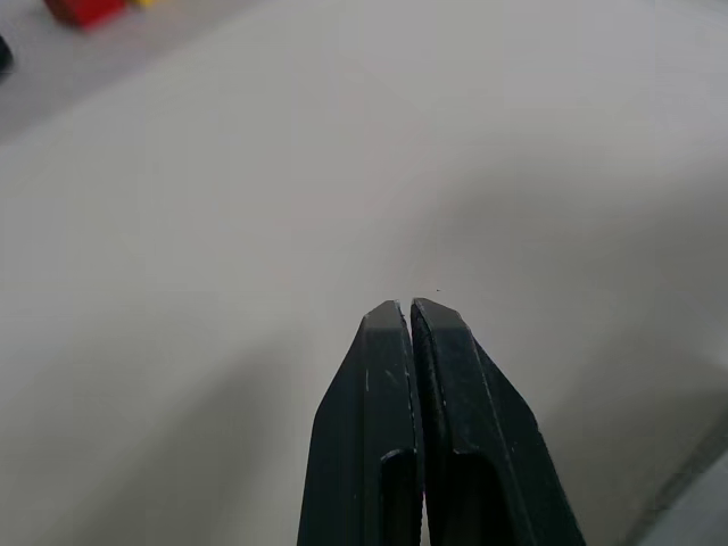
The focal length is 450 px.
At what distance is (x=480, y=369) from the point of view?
0.07 m

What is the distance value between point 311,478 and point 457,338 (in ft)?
0.10

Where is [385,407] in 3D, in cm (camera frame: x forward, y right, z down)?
(6.3, 0.3, 1.9)

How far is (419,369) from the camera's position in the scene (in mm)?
74

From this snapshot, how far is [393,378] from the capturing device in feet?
0.22

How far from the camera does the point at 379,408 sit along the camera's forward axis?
0.207ft

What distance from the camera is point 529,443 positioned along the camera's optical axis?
0.06 m

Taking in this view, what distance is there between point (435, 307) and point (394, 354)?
1.7 cm

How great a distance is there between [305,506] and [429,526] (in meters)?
0.02

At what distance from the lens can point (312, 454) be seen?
6.2 centimetres

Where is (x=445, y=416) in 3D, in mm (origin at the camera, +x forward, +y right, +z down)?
(63, 11, 20)

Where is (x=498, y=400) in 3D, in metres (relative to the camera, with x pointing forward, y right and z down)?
(0.065, 0.019, 0.018)

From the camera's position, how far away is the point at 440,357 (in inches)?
2.77

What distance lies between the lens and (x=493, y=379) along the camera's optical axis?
6.8 centimetres

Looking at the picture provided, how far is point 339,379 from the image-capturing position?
0.233 ft
